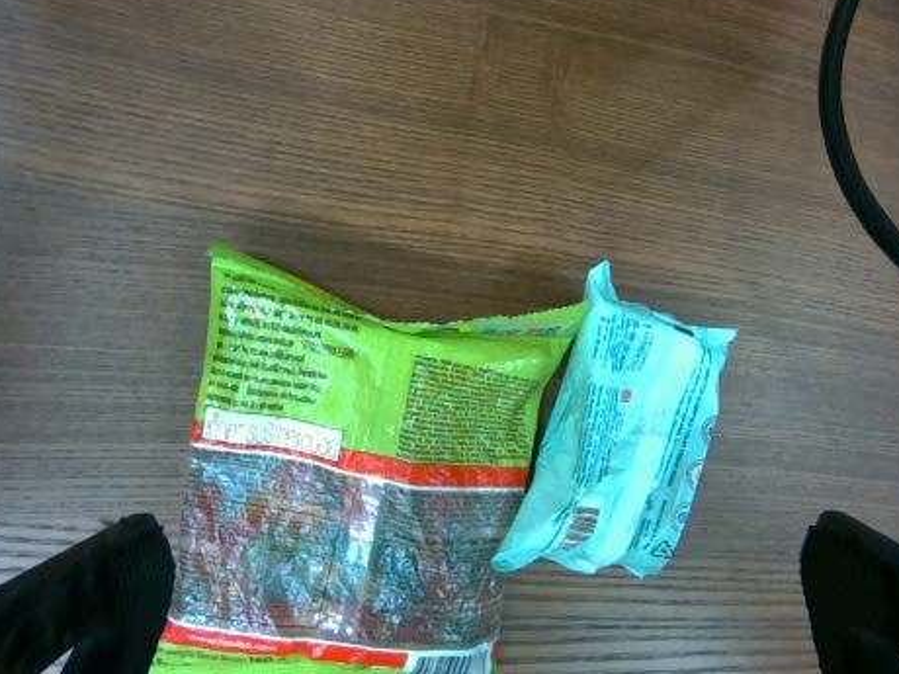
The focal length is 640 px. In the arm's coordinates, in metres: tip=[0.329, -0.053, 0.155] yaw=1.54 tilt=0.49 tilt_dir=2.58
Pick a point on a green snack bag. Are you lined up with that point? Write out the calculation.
Green snack bag: pixel (364, 419)
Going straight down, the gripper lands at: (385, 403)
Offset right in the picture ~ -0.008 m
Offset up in the picture ~ -0.005 m
Picture right, in the arm's axes = (cos(yaw), sin(yaw)) = (cos(1.54), sin(1.54)) = (0.031, 1.000)
Picture up, in the arm's axes = (-sin(yaw), cos(yaw)) = (-1.000, 0.031)
Move = offset right * picture right + offset up * picture up = -0.008 * (0.031, 1.000) + (-0.005) * (-1.000, 0.031) = (0.005, -0.008) m
New position = tip + move = (0.329, -0.053) + (0.005, -0.008) = (0.334, -0.061) m
Length of the move = sqrt(0.005**2 + (-0.008)**2) = 0.009 m
Lined up (within 0.02 m)? 0.009 < 0.02, so yes
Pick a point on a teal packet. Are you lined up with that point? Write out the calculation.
Teal packet: pixel (626, 446)
Going straight down, the gripper lands at: (385, 403)
Offset right in the picture ~ 0.094 m
Offset up in the picture ~ -0.019 m
Picture right, in the arm's axes = (cos(yaw), sin(yaw)) = (cos(1.54), sin(1.54)) = (0.031, 1.000)
Picture up, in the arm's axes = (-sin(yaw), cos(yaw)) = (-1.000, 0.031)
Move = offset right * picture right + offset up * picture up = 0.094 * (0.031, 1.000) + (-0.019) * (-1.000, 0.031) = (0.022, 0.093) m
New position = tip + move = (0.329, -0.053) + (0.022, 0.093) = (0.351, 0.040) m
Length of the move = sqrt(0.022**2 + 0.093**2) = 0.096 m
Lined up (within 0.02 m)? 0.096 >= 0.02, so no
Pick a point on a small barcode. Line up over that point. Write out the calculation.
Small barcode: pixel (587, 516)
Going straight down, the gripper lands at: (385, 403)
Offset right in the picture ~ 0.076 m
Offset up in the picture ~ -0.046 m
Picture right, in the arm's axes = (cos(yaw), sin(yaw)) = (cos(1.54), sin(1.54)) = (0.031, 1.000)
Picture up, in the arm's axes = (-sin(yaw), cos(yaw)) = (-1.000, 0.031)
Move = offset right * picture right + offset up * picture up = 0.076 * (0.031, 1.000) + (-0.046) * (-1.000, 0.031) = (0.048, 0.075) m
New position = tip + move = (0.329, -0.053) + (0.048, 0.075) = (0.377, 0.022) m
Length of the move = sqrt(0.048**2 + 0.075**2) = 0.089 m
Already lined up (within 0.02 m)? 0.089 >= 0.02, so no
